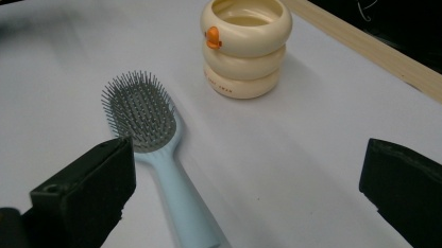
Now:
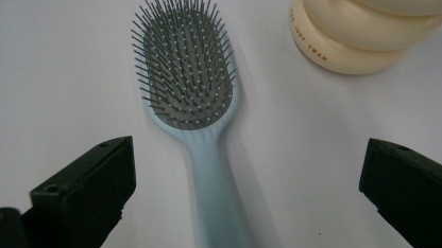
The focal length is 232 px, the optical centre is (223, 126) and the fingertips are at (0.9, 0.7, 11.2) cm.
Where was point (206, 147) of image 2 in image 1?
[166, 161]
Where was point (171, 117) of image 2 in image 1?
[137, 146]
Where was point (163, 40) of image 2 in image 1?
[123, 100]
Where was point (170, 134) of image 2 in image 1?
[138, 158]
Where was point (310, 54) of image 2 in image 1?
[222, 91]
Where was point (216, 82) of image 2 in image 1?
[161, 114]
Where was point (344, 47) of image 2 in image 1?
[241, 81]
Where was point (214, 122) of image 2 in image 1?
[167, 143]
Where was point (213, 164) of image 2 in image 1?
[172, 171]
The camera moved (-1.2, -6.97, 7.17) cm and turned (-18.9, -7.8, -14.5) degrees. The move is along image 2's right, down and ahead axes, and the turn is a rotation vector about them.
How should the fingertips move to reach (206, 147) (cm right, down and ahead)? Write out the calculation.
Same point in image 1: (166, 161)
Lens distortion: small
Without the rotation = (166, 161) rotated by (18.9, 7.8, 14.5) degrees = (201, 73)
Parallax in y = 73 - 147 = -74 px
Pixels from centre = 73 - 126 = -53 px
Depth = (focal length * move down - pixels from centre * move ahead) / parallax = (232 * (-6.97) - (-53) * 7.17) / (-74) = (-1617.04 - (-380.01)) / (-74) = -1237.03 / (-74) = 16.7 cm
Right of the camera = (x - centre x) * depth / focal length = (206 - 223) * 16.7 / 232 = -1.2 cm
Down from the camera = (y - centre y) * depth / focal length = (147 - 126) * 16.7 / 232 = 1.5 cm
From the fingertips = (right, down, depth) - fingertips = (-1.2, 1.5, 16.7) - (0.9, 0.7, 11.2) = (-2.1, 0.8, 5.5) cm
If I closed now, would that point be between the fingertips? no
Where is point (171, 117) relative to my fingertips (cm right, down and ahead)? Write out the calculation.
Same point in image 1: (137, 146)
Lens distortion: small
Without the rotation = (137, 146) rotated by (18.9, 7.8, 14.5) degrees = (176, 51)
Parallax in y = 51 - 117 = -66 px
Pixels from centre = 51 - 126 = -75 px
Depth = (focal length * move down - pixels from centre * move ahead) / parallax = (232 * (-6.97) - (-75) * 7.17) / (-66) = (-1617.04 - (-537.75)) / (-66) = -1079.29 / (-66) = 16.4 cm
Right of the camera = (x - centre x) * depth / focal length = (171 - 223) * 16.4 / 232 = -3.7 cm
Down from the camera = (y - centre y) * depth / focal length = (117 - 126) * 16.4 / 232 = -0.6 cm
From the fingertips = (right, down, depth) - fingertips = (-3.7, -0.6, 16.4) - (0.9, 0.7, 11.2) = (-4.6, -1.3, 5.2) cm
If I closed now, would that point be between the fingertips? no
